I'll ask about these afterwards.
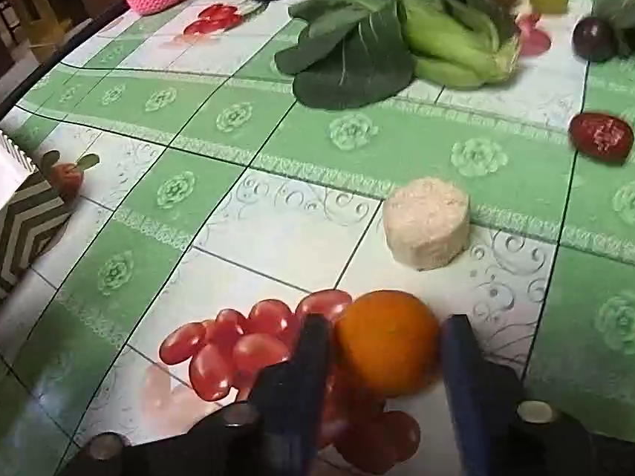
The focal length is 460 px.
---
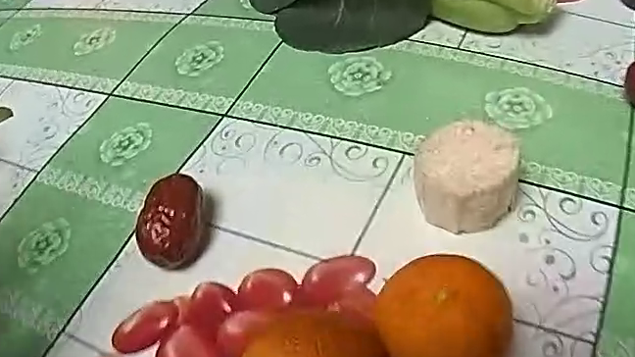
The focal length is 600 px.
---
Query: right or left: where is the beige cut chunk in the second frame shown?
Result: right
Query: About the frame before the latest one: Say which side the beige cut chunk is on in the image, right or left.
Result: right
